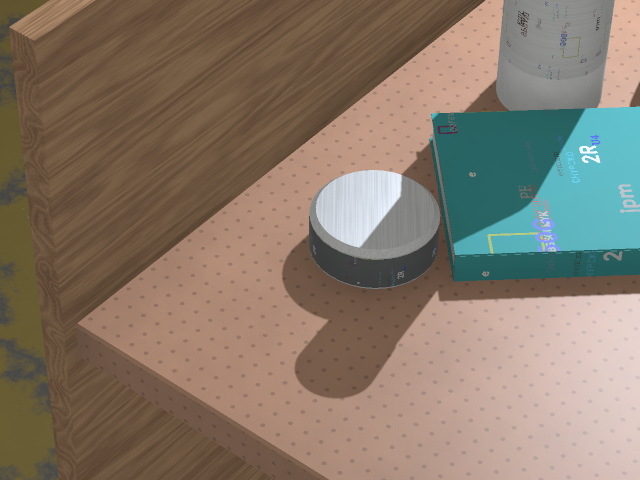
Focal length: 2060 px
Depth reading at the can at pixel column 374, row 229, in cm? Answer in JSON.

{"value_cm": 132}

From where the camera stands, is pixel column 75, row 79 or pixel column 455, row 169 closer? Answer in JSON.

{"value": "pixel column 75, row 79"}

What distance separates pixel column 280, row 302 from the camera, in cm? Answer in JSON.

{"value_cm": 132}

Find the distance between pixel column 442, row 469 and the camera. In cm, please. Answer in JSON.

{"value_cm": 122}

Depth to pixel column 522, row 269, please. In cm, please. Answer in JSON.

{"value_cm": 133}

